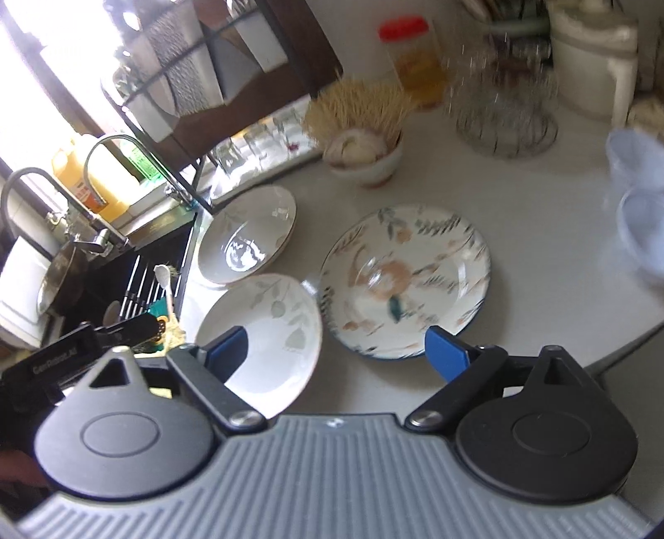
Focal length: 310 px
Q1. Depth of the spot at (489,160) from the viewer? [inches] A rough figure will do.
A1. The distance between the lens and the spot at (489,160) is 15in.

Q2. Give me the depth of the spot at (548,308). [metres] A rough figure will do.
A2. The camera is separated from the spot at (548,308) by 0.25m.

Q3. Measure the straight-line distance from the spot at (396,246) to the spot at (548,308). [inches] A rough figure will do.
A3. Going straight from the spot at (396,246) to the spot at (548,308) covers 7in.

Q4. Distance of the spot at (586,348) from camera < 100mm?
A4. Nope.

